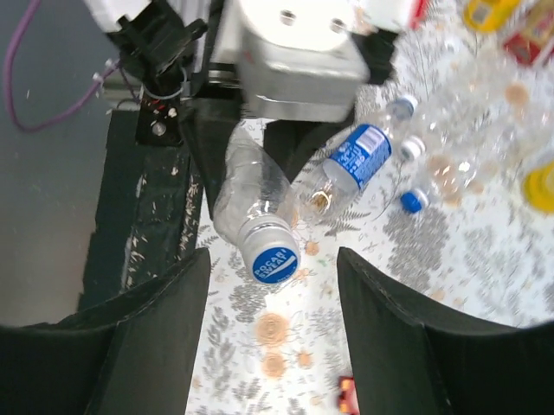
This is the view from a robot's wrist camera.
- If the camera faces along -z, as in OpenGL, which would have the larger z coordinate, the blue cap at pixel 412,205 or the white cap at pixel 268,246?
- the white cap
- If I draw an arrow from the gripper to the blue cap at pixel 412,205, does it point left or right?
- right
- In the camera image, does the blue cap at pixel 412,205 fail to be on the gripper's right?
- no
